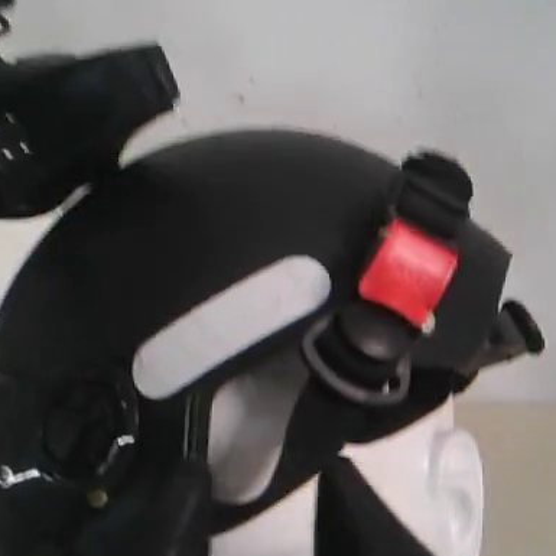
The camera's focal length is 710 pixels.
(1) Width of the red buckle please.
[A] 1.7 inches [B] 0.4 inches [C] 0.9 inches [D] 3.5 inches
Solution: C
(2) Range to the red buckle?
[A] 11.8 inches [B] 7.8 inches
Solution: B
